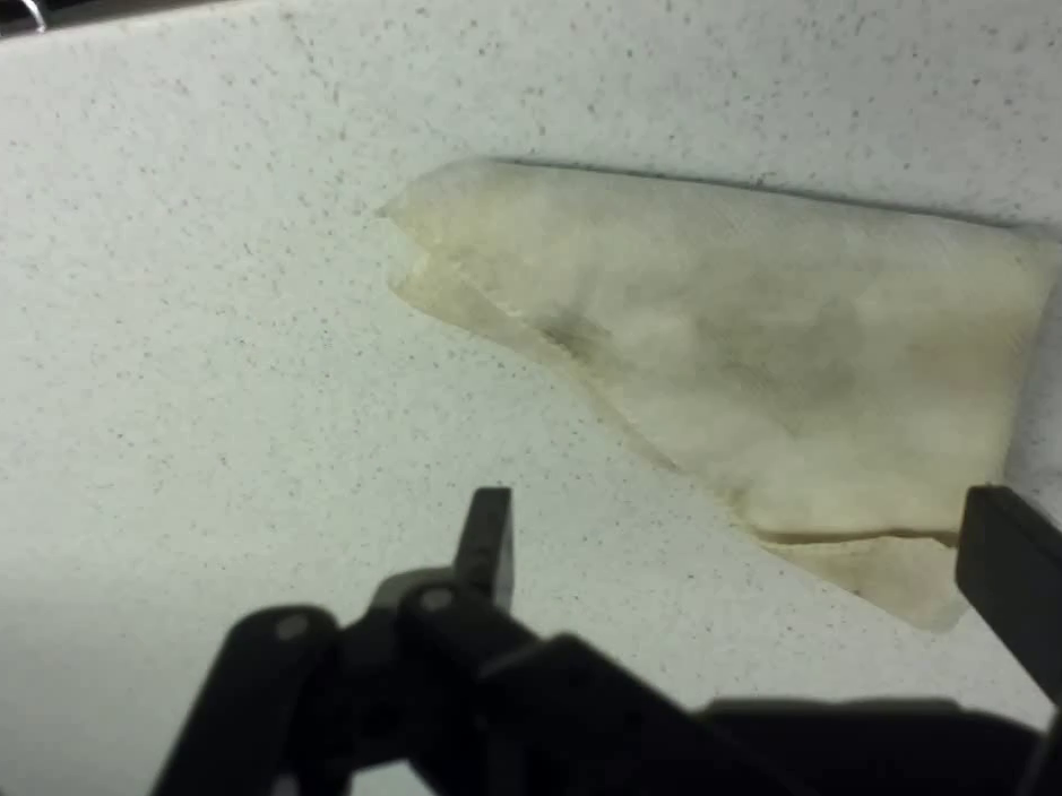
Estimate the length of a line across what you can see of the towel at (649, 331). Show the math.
Physical span ≈ 22.1 cm
Edge pixels: (408, 262), (1011, 436)
Span in pixels = √((1011 − 408)² + (436 − 262)²) = 628 px
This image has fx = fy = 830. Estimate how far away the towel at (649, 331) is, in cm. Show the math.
Distance = focal length × physical span ÷ span in pixels = 830 × 22.1 ÷ 628 = 29.2 cm
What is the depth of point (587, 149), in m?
0.263
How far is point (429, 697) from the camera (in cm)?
11.5
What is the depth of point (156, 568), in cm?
43.8
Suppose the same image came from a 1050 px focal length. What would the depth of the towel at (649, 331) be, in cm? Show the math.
Distance = focal length × physical span ÷ span in pixels = 1050 × 22.1 ÷ 628 = 37.0 cm
